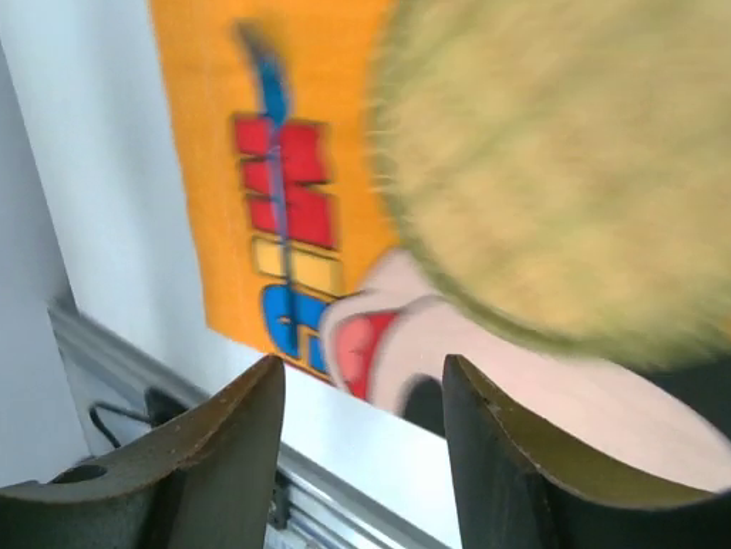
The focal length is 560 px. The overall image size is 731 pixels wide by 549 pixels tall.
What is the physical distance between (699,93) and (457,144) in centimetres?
9.2

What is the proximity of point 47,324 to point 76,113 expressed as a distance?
0.35 metres

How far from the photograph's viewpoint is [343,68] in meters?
0.27

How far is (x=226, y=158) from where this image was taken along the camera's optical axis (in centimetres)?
35.4

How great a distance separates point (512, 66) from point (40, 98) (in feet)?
1.42

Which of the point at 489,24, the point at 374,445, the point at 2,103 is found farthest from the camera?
the point at 2,103

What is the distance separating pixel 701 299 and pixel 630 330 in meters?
0.03

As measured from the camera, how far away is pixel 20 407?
700 mm

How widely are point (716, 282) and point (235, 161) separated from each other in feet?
0.88

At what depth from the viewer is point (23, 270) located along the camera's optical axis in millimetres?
646

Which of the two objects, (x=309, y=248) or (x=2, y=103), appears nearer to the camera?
(x=309, y=248)

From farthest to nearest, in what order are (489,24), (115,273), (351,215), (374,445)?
1. (115,273)
2. (374,445)
3. (351,215)
4. (489,24)

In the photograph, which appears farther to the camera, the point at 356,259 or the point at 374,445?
the point at 374,445

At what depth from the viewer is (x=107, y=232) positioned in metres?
0.50

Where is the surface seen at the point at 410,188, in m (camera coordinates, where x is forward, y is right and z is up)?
(0.258, 0.021, 0.040)

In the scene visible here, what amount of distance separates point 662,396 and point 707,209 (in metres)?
0.09

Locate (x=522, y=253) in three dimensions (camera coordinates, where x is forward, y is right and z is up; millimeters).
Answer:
(242, 68, 9)

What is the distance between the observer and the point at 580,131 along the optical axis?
213 mm

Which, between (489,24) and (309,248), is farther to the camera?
(309,248)

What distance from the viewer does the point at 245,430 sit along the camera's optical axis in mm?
100

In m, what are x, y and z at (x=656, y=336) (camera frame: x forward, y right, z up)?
(0.212, 0.113, -0.024)

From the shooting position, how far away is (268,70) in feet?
0.99

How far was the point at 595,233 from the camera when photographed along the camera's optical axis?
8.71 inches
